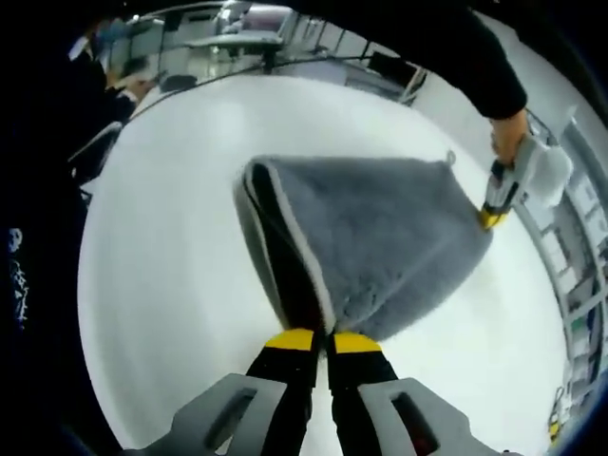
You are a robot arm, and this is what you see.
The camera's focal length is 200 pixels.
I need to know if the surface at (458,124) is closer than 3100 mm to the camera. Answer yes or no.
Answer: Yes.
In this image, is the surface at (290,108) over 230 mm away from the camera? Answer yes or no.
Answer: Yes.
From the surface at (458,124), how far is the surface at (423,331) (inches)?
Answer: Straight line: 114.8 in.
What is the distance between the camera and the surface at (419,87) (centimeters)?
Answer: It's roughly 198.4 cm from the lens.
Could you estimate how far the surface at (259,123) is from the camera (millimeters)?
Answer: 261 mm.
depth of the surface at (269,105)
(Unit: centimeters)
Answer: Looks like 30.8 cm.
